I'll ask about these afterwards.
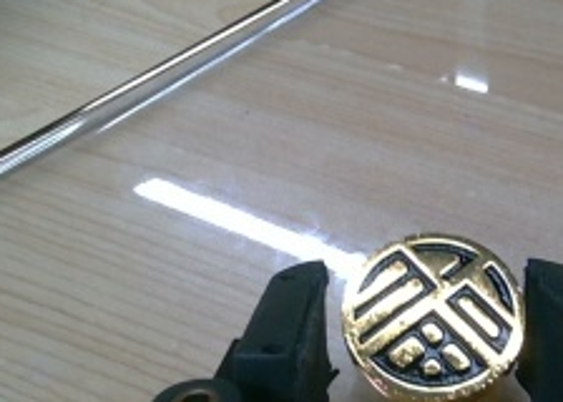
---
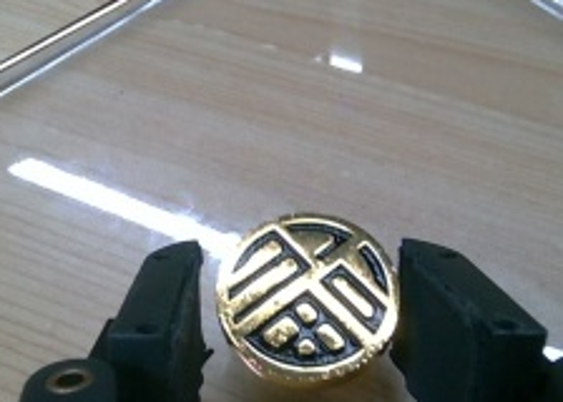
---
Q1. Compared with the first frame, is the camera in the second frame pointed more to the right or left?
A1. right

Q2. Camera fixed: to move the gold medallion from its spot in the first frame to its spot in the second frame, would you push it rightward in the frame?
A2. no

